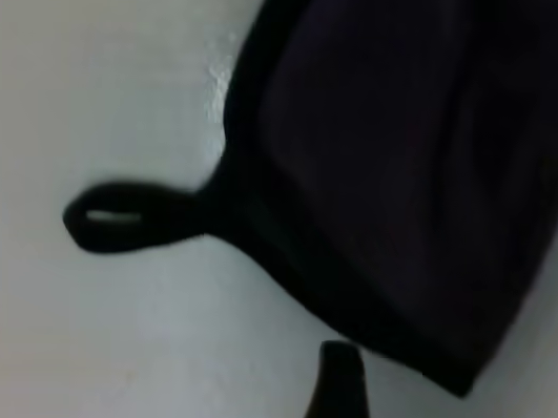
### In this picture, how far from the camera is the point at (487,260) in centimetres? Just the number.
18.4

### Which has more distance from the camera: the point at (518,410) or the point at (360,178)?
point at (518,410)

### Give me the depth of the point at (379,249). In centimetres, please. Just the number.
17.8

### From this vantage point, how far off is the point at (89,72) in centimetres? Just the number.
18.5

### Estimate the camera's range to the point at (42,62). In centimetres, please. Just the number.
18.3

